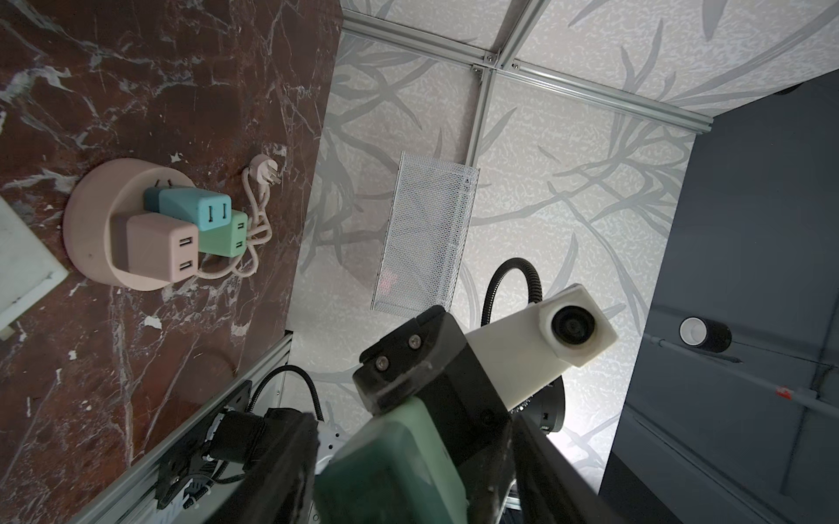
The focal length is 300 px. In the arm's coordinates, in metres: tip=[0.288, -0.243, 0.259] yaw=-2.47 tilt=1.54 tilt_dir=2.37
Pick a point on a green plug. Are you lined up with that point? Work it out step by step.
Green plug: at (223, 241)
Going straight down, the gripper lands at: (377, 425)
Offset right in the picture: about -0.034 m
Offset up in the picture: about -0.200 m, ignoring height (the point only appears above the landing spot because of the viewpoint)
Picture right, in the arm's axes = (cos(yaw), sin(yaw)) = (cos(-2.47), sin(-2.47)) = (-0.783, -0.622)
Picture up, in the arm's axes = (-sin(yaw), cos(yaw)) = (0.622, -0.783)
Move = offset right * picture right + offset up * picture up = -0.034 * (-0.783, -0.622) + (-0.200) * (0.622, -0.783) = (-0.098, 0.178) m
Goal = tip + move = (0.288, -0.243) + (-0.098, 0.178) = (0.190, -0.065) m
Length of the move = sqrt((-0.098)^2 + 0.178^2) = 0.203 m
Lined up (within 0.02 m)? 0.203 >= 0.02, so no
